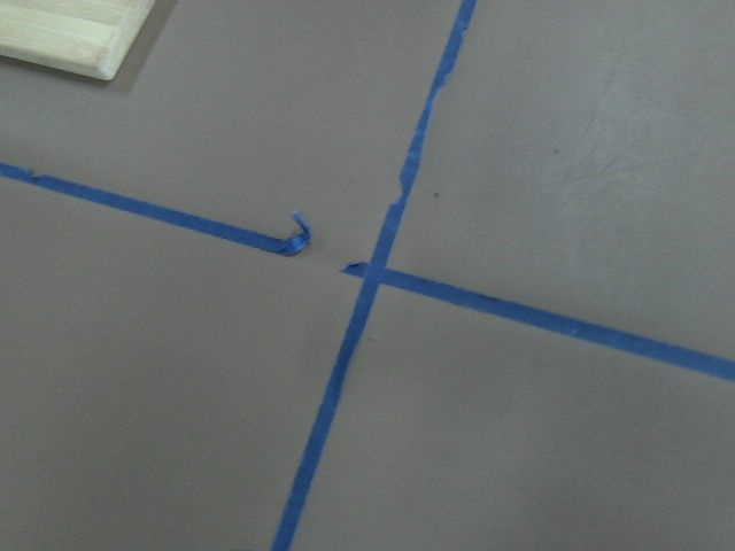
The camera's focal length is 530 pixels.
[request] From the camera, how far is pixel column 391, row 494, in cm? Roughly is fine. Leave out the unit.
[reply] 28
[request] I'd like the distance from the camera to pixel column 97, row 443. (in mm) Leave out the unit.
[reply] 316
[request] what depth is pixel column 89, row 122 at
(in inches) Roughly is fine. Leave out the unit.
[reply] 15
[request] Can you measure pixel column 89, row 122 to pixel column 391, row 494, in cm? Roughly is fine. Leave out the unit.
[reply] 33
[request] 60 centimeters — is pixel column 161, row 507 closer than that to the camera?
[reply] yes
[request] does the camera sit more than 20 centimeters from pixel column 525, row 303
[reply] yes
